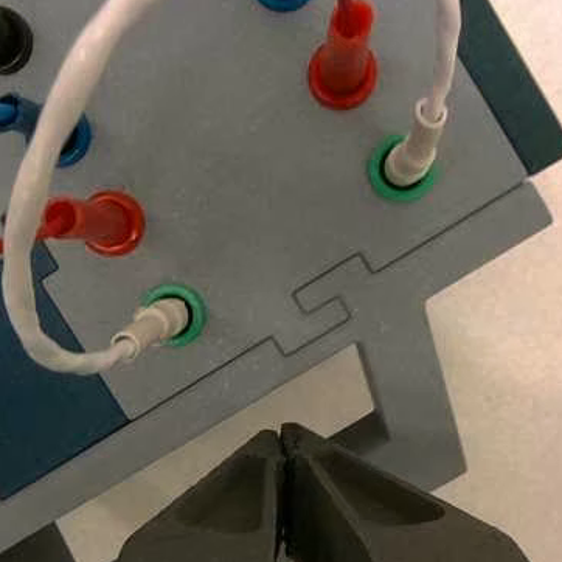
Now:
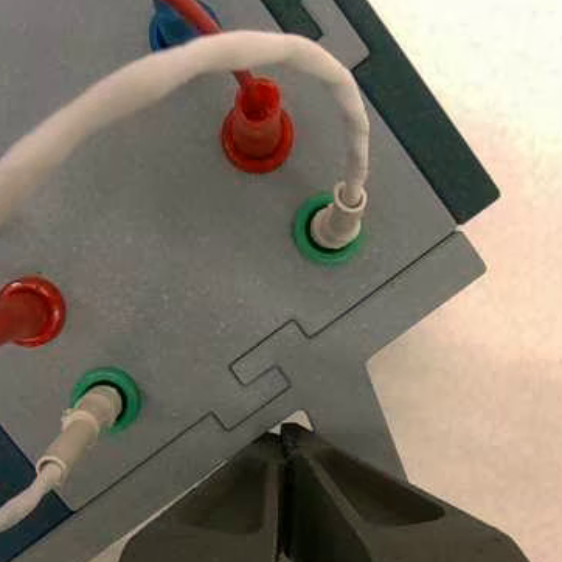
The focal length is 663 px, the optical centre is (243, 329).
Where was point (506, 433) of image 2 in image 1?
out of view
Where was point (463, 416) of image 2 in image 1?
out of view
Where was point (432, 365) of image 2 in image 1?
out of view
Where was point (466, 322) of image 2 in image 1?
out of view
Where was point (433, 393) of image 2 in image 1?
out of view
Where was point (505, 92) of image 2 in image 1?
out of view
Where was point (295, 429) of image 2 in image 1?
on the gripper
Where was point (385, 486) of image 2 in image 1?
on the gripper
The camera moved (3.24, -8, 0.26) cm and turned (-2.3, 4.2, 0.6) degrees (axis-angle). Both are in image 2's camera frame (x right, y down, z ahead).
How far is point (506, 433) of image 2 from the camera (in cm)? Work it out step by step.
Match in image 1: out of view, so can't triangulate
Depth ~ 21.5 cm
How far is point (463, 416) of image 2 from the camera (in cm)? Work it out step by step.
Match in image 1: out of view, so can't triangulate
Depth ~ 21.4 cm
